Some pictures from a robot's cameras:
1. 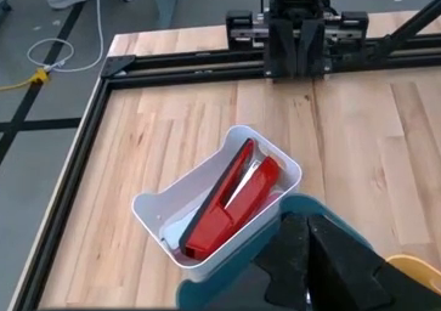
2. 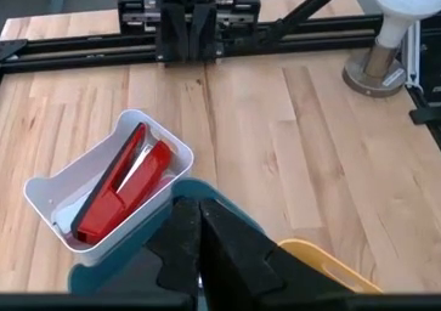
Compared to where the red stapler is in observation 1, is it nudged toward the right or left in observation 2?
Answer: left
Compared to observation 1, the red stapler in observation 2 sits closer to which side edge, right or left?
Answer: left
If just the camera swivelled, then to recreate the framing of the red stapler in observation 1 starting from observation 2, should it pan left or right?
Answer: left
